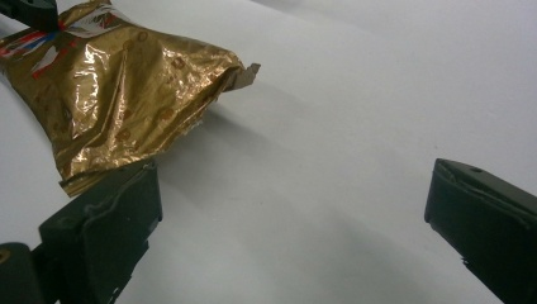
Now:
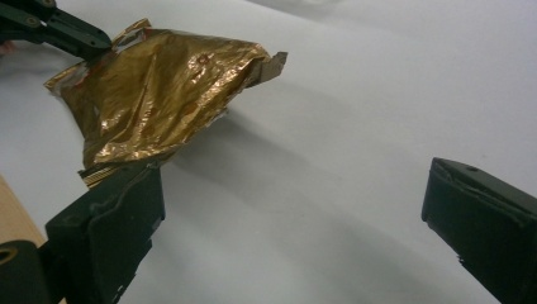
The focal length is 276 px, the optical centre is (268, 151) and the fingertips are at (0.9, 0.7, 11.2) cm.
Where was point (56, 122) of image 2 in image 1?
[8, 115]
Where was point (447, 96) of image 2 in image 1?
[405, 90]
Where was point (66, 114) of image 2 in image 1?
[18, 104]
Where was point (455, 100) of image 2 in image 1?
[412, 94]
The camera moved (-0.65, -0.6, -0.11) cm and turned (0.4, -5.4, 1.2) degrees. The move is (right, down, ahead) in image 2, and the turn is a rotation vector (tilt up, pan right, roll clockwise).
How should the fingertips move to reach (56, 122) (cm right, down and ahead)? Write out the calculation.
In image 1: (8, 115)
Lens distortion: small
Without the rotation = (8, 115) rotated by (-0.4, 5.4, -1.2) degrees = (53, 124)
Shift in x = 53 - 56 = -3 px, too small to triangulate
Depth ≈ 19.5 cm
Right of the camera = (x - centre x) × depth / focal length = (56 - 268) × 19.5 / 276 = -15.0 cm
Down from the camera = (y - centre y) × depth / focal length = (122 - 151) × 19.5 / 276 = -2.0 cm
From the fingertips = (right, down, depth) - fingertips = (-15.0, -2.0, 19.5) - (0.9, 0.7, 11.2) = (-15.9, -2.7, 8.3) cm
Would the fingertips close on that exact spot? no
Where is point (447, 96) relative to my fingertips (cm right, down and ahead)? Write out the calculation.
In image 1: (405, 90)
Lens distortion: small
Without the rotation = (405, 90) rotated by (-0.4, 5.4, -1.2) degrees = (437, 86)
Shift in x = 437 - 447 = -10 px
Pixels from centre = 437 - 268 = 169 px
Depth = (focal length × move right - pixels from centre × move ahead) / shift = (276 × (-0.65) - 169 × (-0.11)) / (-10) = (-179.4 - (-18.59)) / (-10) = -160.81 / (-10) = 16.1 cm
Right of the camera = (x - centre x) × depth / focal length = (447 - 268) × 16.1 / 276 = 10.4 cm
Down from the camera = (y - centre y) × depth / focal length = (96 - 151) × 16.1 / 276 = -3.2 cm
From the fingertips = (right, down, depth) - fingertips = (10.4, -3.2, 16.1) - (0.9, 0.7, 11.2) = (9.5, -3.9, 4.9) cm
Would the fingertips close on that exact spot? no
